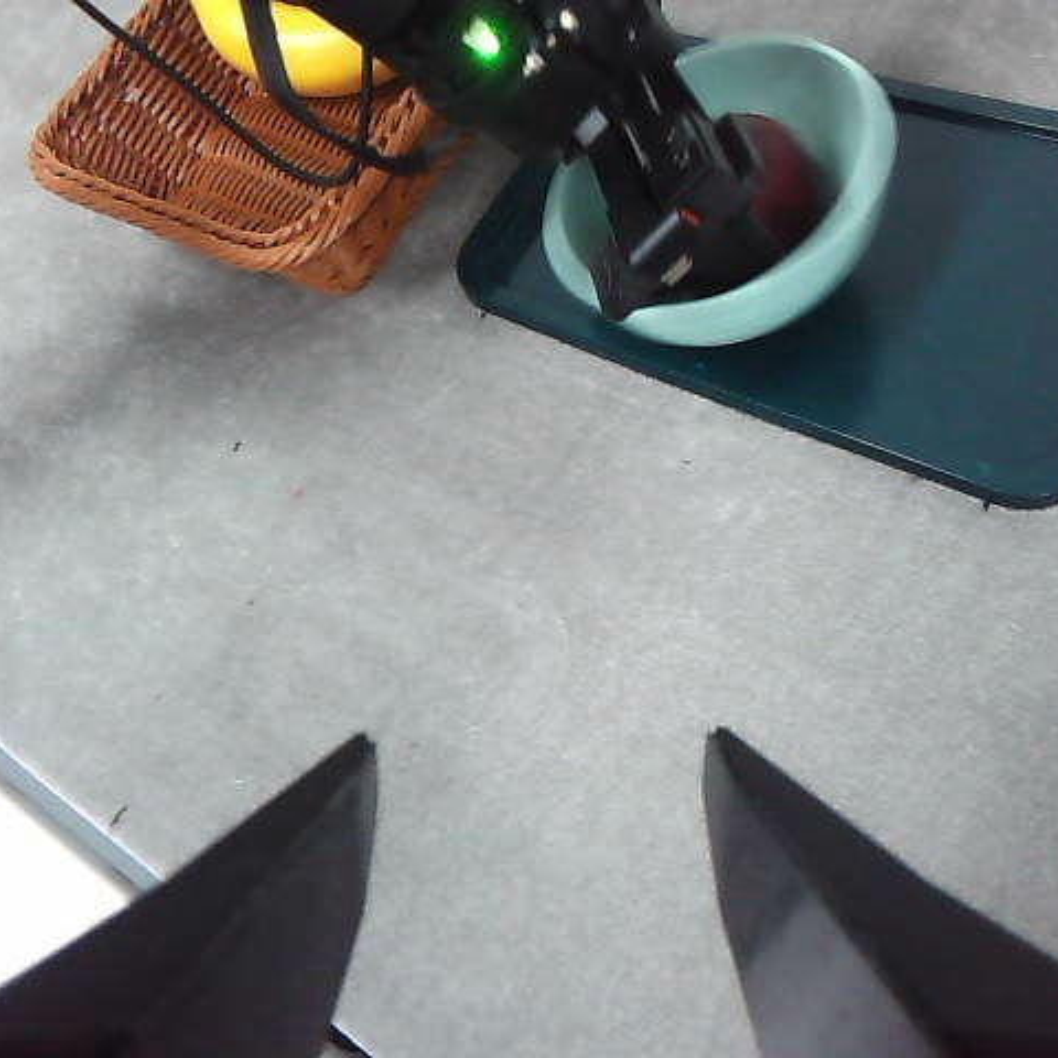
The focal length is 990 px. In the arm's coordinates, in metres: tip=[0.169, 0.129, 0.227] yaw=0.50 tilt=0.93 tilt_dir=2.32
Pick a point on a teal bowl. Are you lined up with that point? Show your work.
Teal bowl: at (790, 78)
Spot straight below the gripper: (754, 961)
Offset right in the picture ≈ 0.052 m
Offset up in the picture ≈ 0.289 m
Picture right, in the arm's axes = (cos(yaw), sin(yaw)) = (cos(0.50), sin(0.50)) = (0.878, 0.479)
Picture up, in the arm's axes = (-sin(yaw), cos(yaw)) = (-0.479, 0.878)
Move = offset right × picture right + offset up × picture up = 0.052 × (0.878, 0.479) + 0.289 × (-0.479, 0.878) = (-0.093, 0.279) m
Target = tip + move = (0.169, 0.129) + (-0.093, 0.279) = (0.076, 0.408) m
Distance to move = √((-0.093)² + 0.279²) = 0.294 m
Lined up (within 0.02 m)? 0.294 ≥ 0.02, so no
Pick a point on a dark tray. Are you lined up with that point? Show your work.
Dark tray: at (981, 358)
Spot straight below the gripper: (754, 961)
Offset right in the picture ≈ 0.103 m
Offset up in the picture ≈ 0.195 m
Picture right, in the arm's axes = (cos(yaw), sin(yaw)) = (cos(0.50), sin(0.50)) = (0.878, 0.479)
Picture up, in the arm's axes = (-sin(yaw), cos(yaw)) = (-0.479, 0.878)
Move = offset right × picture right + offset up × picture up = 0.103 × (0.878, 0.479) + 0.195 × (-0.479, 0.878) = (-0.003, 0.221) m
Target = tip + move = (0.169, 0.129) + (-0.003, 0.221) = (0.166, 0.350) m
Distance to move = √((-0.003)² + 0.221²) = 0.221 m
Lined up (within 0.02 m)? 0.221 ≥ 0.02, so no
